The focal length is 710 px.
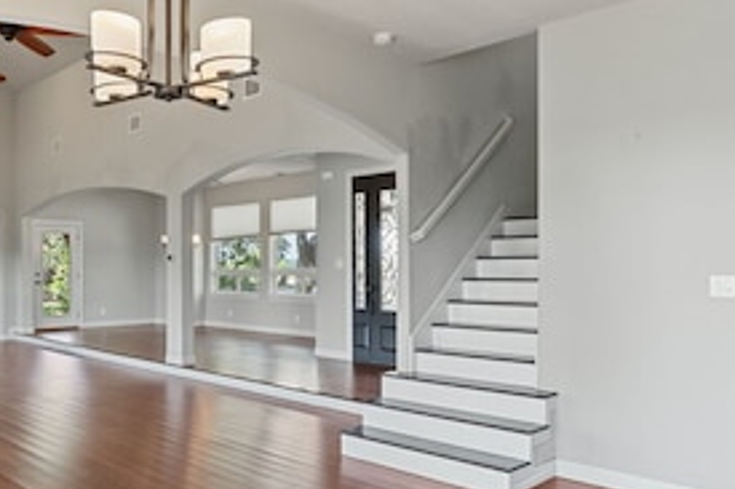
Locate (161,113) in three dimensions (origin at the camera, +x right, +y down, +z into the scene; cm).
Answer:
(-268, -167, 876)

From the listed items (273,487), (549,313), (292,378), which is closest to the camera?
(273,487)

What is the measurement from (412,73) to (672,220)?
8.03 feet

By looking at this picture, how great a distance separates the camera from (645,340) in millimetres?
4490

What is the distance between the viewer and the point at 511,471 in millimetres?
4263

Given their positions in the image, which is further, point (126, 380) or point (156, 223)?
point (156, 223)

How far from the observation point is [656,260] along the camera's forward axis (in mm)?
4469

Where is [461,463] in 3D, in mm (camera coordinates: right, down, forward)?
(504, 1302, 4337)

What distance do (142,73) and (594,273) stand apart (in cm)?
304

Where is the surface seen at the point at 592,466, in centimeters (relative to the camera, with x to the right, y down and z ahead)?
(130, 136, 463)

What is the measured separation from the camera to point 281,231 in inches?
453

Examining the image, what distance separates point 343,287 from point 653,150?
16.6 ft

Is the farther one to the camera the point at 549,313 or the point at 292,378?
the point at 292,378

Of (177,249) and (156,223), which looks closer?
(177,249)

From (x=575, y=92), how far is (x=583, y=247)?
0.97 meters

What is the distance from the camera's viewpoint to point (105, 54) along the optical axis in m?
2.75

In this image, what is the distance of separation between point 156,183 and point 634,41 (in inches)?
238

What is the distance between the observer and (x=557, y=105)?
489 cm

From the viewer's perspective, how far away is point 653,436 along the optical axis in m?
4.43

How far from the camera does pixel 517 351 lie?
5447 mm

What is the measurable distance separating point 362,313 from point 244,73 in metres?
6.16

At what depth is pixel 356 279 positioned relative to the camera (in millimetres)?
8977

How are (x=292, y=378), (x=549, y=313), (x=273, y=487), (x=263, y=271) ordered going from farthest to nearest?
(x=263, y=271), (x=292, y=378), (x=549, y=313), (x=273, y=487)
